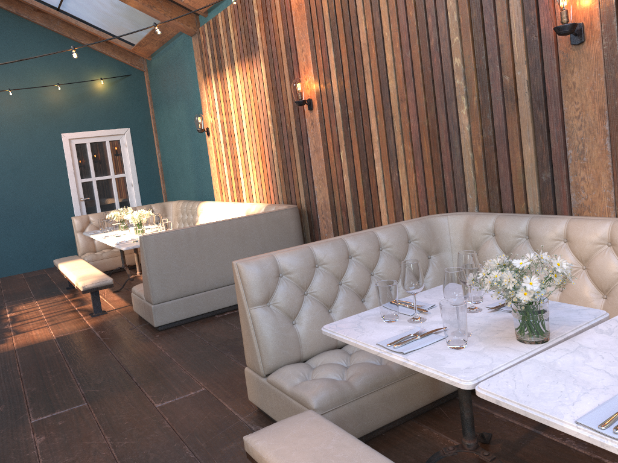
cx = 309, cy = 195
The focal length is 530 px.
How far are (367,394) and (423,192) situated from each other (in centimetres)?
192

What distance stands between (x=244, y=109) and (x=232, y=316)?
2689 millimetres

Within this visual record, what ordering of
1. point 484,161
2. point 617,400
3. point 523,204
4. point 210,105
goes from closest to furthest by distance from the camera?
1. point 617,400
2. point 523,204
3. point 484,161
4. point 210,105

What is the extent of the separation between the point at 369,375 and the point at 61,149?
8051 mm

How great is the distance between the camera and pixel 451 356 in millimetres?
1768

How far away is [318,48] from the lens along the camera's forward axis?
4952 millimetres

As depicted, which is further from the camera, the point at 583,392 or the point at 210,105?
the point at 210,105

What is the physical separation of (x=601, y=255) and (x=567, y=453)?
0.99 metres

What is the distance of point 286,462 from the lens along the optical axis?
5.80ft

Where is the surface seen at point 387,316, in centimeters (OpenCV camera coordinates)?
(32, 49, 216)

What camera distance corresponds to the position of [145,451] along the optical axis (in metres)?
2.71

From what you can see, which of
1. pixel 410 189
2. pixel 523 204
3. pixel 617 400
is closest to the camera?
pixel 617 400

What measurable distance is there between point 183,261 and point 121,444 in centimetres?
209

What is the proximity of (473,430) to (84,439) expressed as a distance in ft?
6.80

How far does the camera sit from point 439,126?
3826 millimetres

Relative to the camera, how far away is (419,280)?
2.11 meters

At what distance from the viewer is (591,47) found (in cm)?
284

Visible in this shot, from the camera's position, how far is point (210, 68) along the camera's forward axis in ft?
23.5

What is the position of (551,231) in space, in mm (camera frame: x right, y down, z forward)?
(1345, 202, 2963)

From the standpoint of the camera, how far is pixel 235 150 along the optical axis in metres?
6.85

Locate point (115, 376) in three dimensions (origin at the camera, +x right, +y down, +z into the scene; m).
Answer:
(-1.37, 1.28, 3.77)

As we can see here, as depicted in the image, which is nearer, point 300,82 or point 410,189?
point 410,189

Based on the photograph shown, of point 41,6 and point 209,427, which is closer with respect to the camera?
point 209,427
